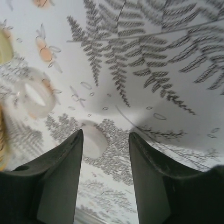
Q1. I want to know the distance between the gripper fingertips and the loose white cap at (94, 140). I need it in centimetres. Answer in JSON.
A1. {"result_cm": 3.7}

